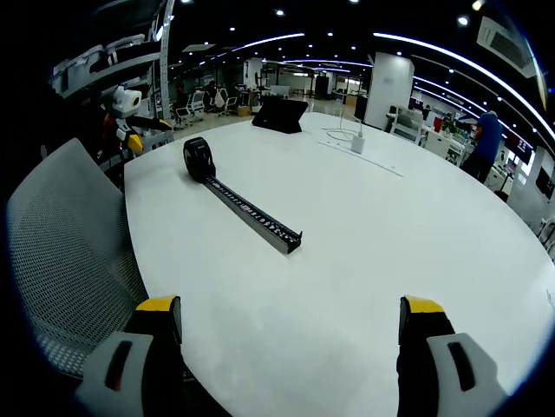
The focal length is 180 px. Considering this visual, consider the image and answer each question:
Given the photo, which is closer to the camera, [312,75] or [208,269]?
[208,269]

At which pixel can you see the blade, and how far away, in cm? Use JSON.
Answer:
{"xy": [256, 214], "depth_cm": 26.9}

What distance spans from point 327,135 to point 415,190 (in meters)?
0.401

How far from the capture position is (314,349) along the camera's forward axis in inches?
5.44

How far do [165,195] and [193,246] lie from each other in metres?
0.173

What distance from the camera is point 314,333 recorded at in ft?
0.498

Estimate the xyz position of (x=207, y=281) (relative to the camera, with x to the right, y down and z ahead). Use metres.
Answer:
(-0.090, 0.079, 0.191)

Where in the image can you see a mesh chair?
[69, 260]

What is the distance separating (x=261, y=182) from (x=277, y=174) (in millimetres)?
47

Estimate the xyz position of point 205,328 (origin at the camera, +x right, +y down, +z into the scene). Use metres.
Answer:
(-0.079, 0.116, 0.147)

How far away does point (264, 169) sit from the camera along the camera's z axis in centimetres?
40.0

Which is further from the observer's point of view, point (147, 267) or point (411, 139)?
point (411, 139)

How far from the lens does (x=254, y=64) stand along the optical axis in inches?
192.33

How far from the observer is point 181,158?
1.519ft

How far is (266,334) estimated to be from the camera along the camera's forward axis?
14.9 centimetres

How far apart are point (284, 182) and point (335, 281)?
22.1cm

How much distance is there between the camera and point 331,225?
271 mm

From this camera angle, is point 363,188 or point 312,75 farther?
point 312,75

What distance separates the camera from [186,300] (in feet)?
0.552
